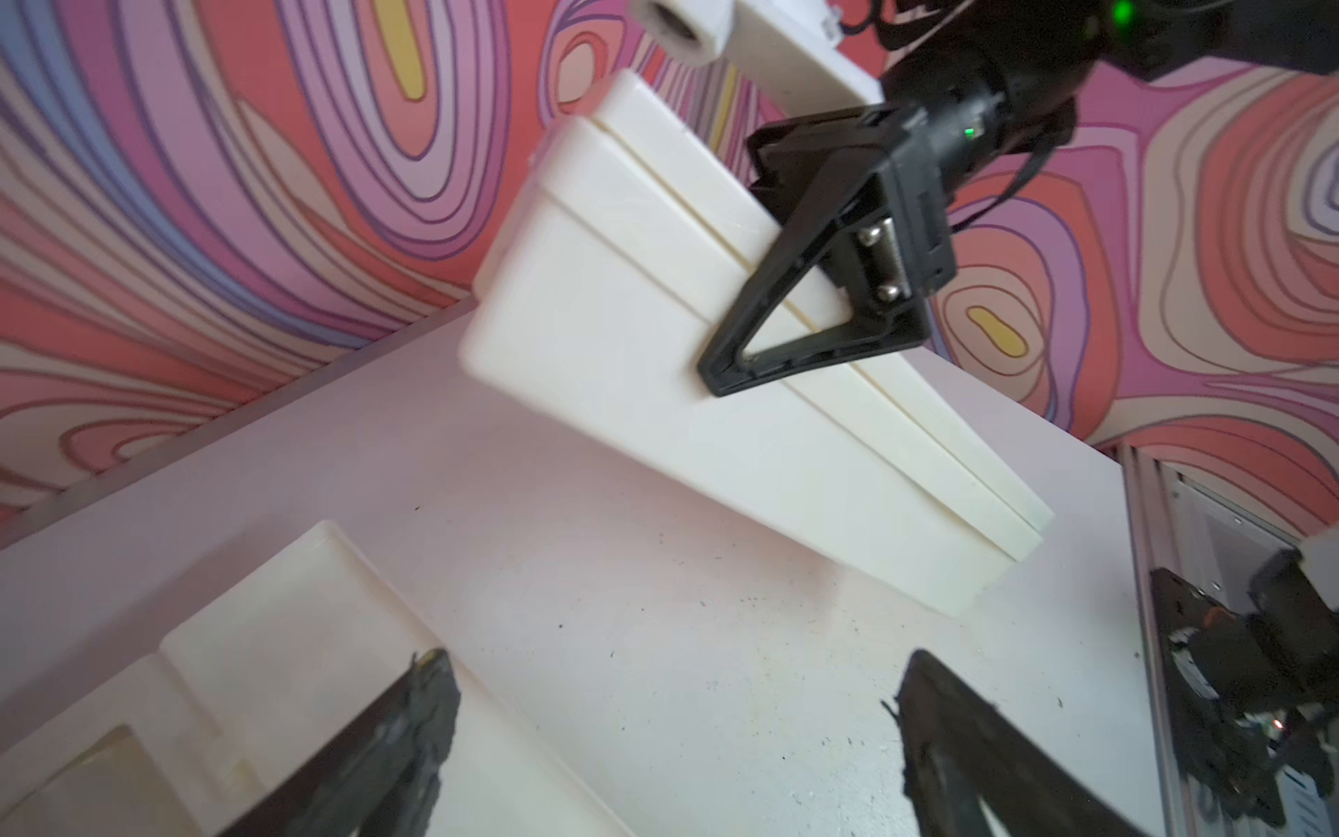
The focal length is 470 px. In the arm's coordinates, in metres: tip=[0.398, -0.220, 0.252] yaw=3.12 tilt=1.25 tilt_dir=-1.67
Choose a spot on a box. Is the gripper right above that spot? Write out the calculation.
Box: pixel (653, 375)
Going straight down, the gripper lands at: (577, 818)
Offset right in the picture ≈ -0.005 m (as if seen from straight overhead; perspective puts the point's pixel right of the landing spot)
Offset up in the picture ≈ 0.094 m
Picture right, in the arm's axes = (cos(yaw), sin(yaw)) = (cos(3.12), sin(3.12)) = (-1.000, 0.022)
Picture up, in the arm's axes = (-sin(yaw), cos(yaw)) = (-0.022, -1.000)
Move = offset right * picture right + offset up * picture up = -0.005 * (-1.000, 0.022) + 0.094 * (-0.022, -1.000) = (0.003, -0.094) m
Goal = tip + move = (0.398, -0.220) + (0.003, -0.094) = (0.401, -0.314) m
Length of the move = sqrt(0.003^2 + (-0.094)^2) = 0.094 m
Lined up (within 0.02 m)? 0.094 >= 0.02, so no
